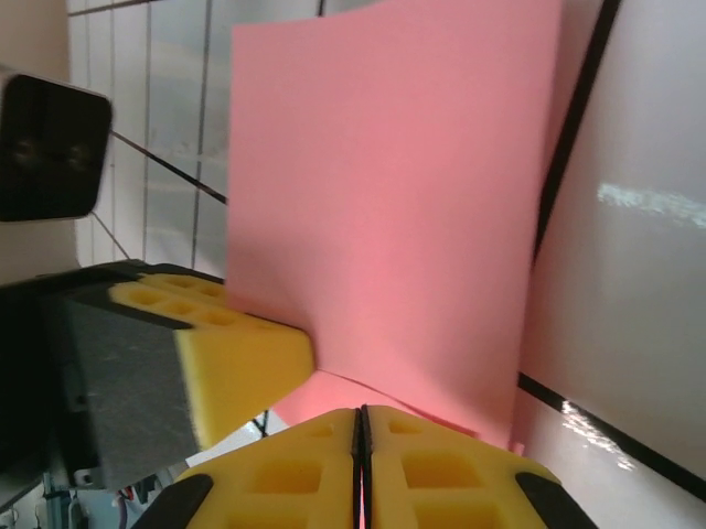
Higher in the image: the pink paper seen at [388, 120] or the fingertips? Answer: the pink paper seen at [388, 120]
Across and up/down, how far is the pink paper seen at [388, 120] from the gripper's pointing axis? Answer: right by 0.8 cm, then up by 5.6 cm
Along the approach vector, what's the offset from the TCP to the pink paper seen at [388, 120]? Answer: 5.6 cm
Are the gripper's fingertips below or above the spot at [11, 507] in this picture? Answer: above
